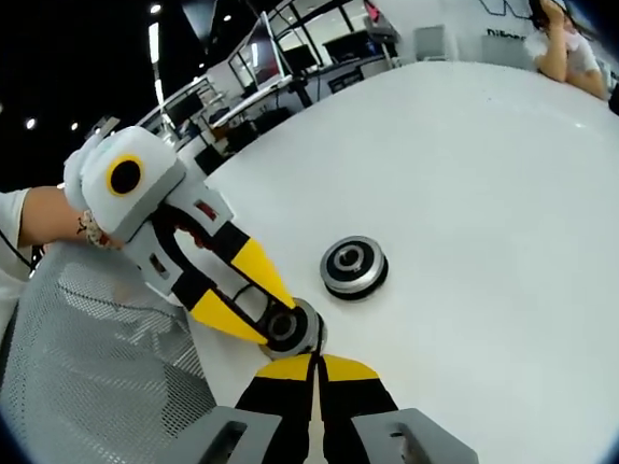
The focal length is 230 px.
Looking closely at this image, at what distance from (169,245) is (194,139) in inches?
157.97

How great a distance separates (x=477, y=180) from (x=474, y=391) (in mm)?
173

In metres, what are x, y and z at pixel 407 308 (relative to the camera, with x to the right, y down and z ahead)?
(0.058, 0.045, 0.121)

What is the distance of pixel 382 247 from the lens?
0.527 ft

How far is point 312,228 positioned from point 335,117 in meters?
0.34

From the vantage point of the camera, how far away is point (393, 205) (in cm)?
18.6

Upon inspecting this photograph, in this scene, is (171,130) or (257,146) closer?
(257,146)

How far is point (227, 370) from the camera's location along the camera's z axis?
139mm

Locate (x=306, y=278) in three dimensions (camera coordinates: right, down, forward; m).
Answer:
(-0.003, 0.035, 0.171)

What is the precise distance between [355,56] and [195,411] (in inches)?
117.25

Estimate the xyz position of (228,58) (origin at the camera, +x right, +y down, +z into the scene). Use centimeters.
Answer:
(-190.7, -406.0, 392.5)

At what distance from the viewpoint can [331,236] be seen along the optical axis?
192 millimetres

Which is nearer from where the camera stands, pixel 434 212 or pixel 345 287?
pixel 345 287

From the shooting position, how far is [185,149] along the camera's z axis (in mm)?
3309

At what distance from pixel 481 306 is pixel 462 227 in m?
0.06

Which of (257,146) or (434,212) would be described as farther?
(257,146)

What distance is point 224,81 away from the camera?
4.16m

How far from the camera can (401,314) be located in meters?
0.12

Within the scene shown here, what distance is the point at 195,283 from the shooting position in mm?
126

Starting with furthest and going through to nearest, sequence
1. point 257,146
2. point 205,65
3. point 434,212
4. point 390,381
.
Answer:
point 205,65 > point 257,146 > point 434,212 > point 390,381

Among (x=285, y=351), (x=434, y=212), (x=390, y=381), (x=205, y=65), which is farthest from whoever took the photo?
(x=205, y=65)

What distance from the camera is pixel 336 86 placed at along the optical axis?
1.85 m
